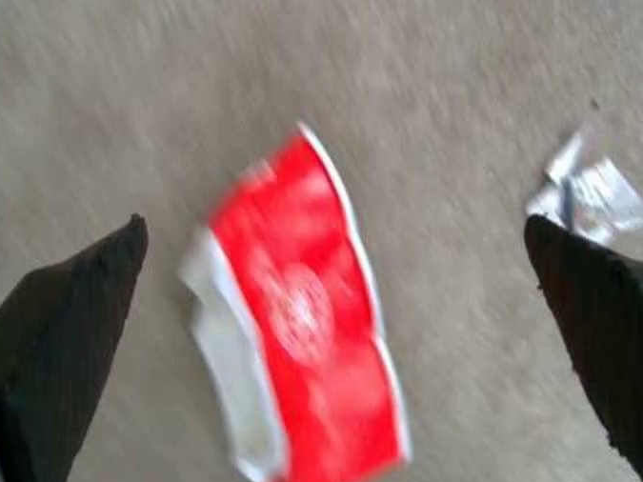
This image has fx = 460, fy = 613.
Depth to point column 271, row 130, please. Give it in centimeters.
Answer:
Seen from the camera, point column 271, row 130 lies at a depth of 25.4 cm.
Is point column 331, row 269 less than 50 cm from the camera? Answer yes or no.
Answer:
Yes.
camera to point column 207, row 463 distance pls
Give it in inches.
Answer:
Along the camera's viewing axis, point column 207, row 463 is 9.4 in out.
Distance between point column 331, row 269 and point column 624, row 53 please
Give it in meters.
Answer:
Going straight from point column 331, row 269 to point column 624, row 53 covers 0.256 m.
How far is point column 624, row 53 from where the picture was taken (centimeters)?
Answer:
The z-distance from the camera to point column 624, row 53 is 33.3 cm.
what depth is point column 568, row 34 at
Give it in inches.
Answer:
Point column 568, row 34 is at a depth of 12.4 in.
